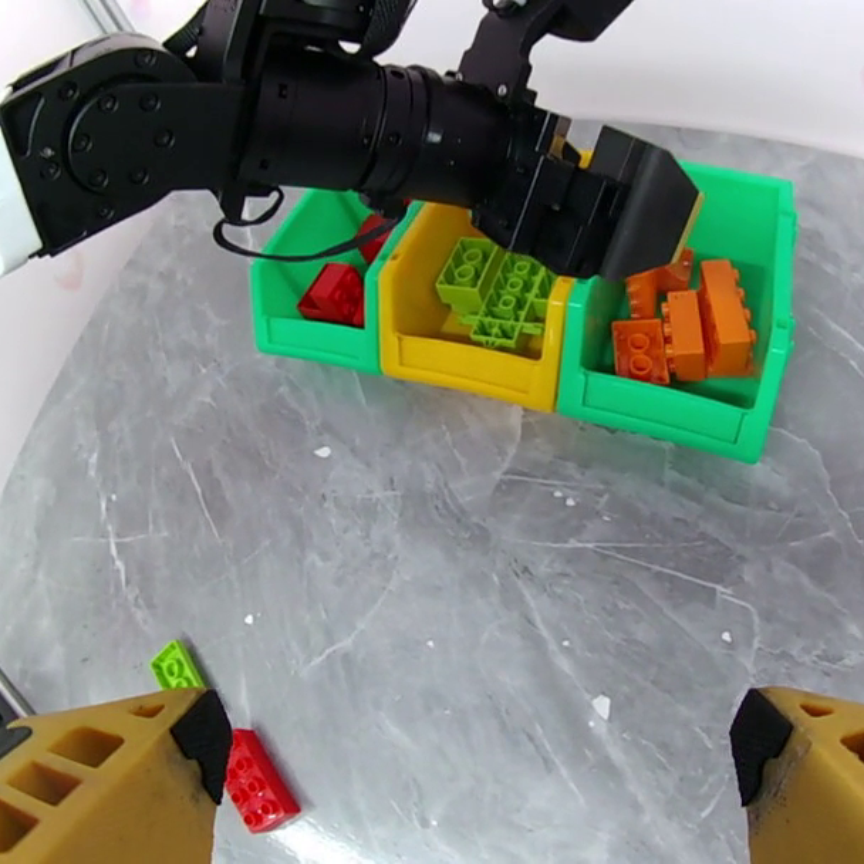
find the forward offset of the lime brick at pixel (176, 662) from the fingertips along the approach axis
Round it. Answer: 0.18 meters
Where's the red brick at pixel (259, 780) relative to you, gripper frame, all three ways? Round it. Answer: left 0.13 meters, then down 0.23 meters, then forward 0.11 meters
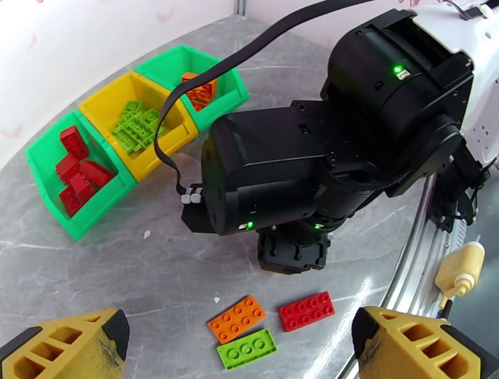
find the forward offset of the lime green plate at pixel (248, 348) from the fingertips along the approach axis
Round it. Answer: 0.10 meters
